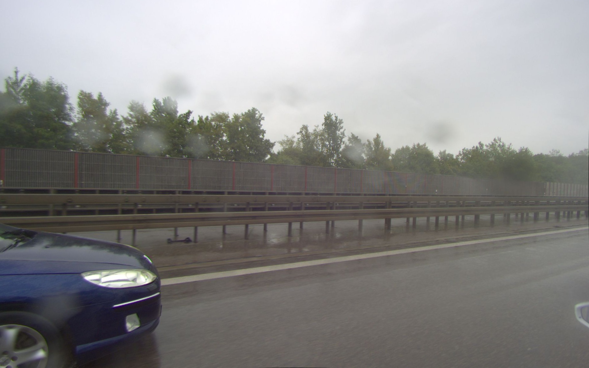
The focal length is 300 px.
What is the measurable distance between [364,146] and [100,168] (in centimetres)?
3354

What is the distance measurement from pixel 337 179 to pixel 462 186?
84.4 feet

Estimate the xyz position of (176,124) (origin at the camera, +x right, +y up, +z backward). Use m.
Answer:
(-11.11, 5.51, -27.93)

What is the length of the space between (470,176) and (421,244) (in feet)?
162

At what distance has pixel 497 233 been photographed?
32.5ft

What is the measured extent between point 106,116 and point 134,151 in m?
3.61

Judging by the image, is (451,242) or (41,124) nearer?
(451,242)

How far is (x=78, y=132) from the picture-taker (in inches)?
959

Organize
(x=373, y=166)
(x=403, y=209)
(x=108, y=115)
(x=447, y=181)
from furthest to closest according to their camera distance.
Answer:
1. (x=447, y=181)
2. (x=373, y=166)
3. (x=108, y=115)
4. (x=403, y=209)

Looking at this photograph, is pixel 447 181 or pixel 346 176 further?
pixel 447 181

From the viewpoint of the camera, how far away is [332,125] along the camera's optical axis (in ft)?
129

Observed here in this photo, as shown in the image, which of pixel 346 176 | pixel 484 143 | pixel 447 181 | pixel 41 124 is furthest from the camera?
pixel 484 143

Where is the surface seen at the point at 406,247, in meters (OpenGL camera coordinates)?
(2.70, -1.44, -7.40)

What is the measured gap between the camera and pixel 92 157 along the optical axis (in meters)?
22.7

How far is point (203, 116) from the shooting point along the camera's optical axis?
3025cm

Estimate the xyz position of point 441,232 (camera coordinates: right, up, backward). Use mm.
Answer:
(4809, -1492, -10036)

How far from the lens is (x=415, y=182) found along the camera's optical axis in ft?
138

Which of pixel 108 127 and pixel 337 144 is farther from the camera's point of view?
pixel 337 144

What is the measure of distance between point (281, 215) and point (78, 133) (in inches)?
946

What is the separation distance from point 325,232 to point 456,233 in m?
4.39

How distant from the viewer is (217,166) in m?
27.5

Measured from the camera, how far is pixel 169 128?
89.9ft

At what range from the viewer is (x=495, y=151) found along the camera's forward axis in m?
63.6
